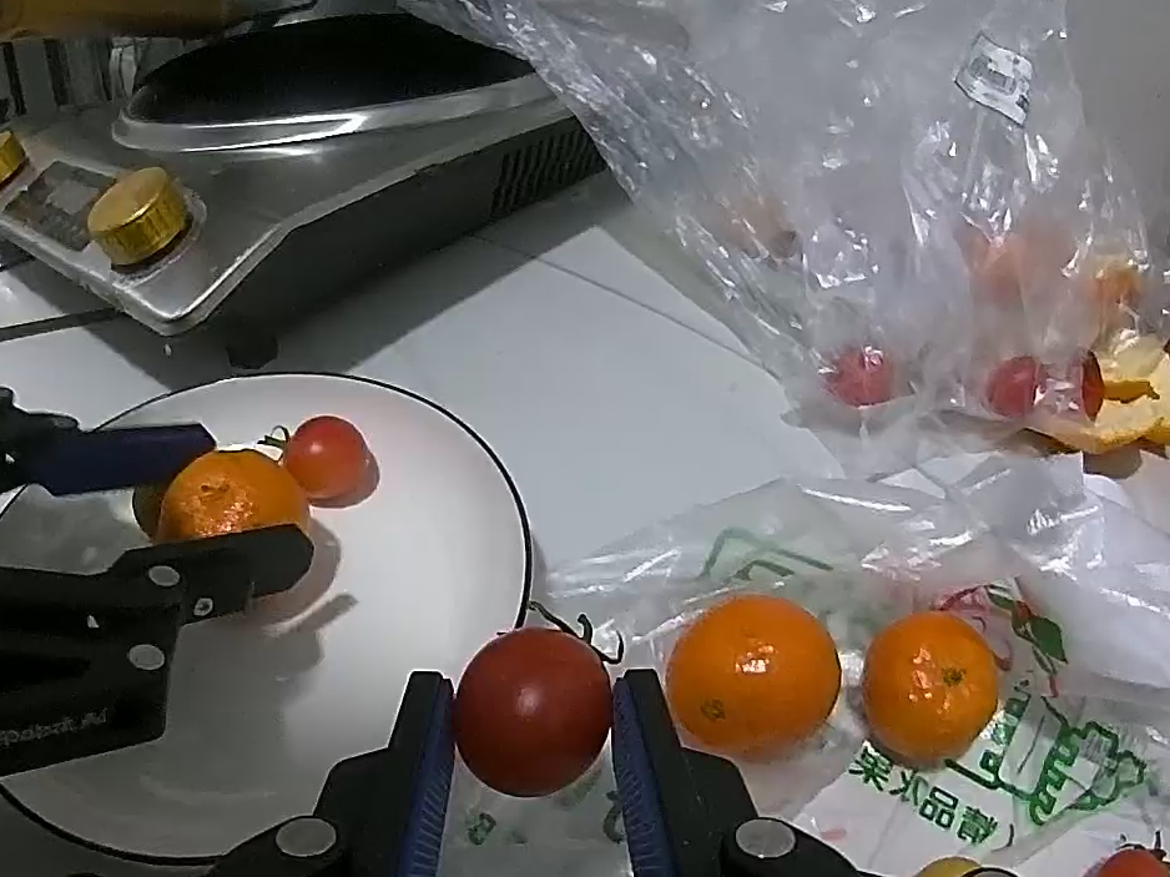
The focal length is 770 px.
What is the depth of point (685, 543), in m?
0.218
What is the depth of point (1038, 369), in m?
0.267
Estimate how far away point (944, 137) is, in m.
0.253
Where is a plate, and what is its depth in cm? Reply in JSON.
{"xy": [392, 590], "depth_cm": 22.6}
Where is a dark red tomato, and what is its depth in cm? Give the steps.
Pixel: (533, 711)
Edge pixels: (532, 626), (532, 797)
Span in pixels = 797 - 626 = 171 px
Physical span: about 2.7 cm
Distance = focal length * physical span / span in pixels = 770 * 2.7 / 171 = 12.2 cm
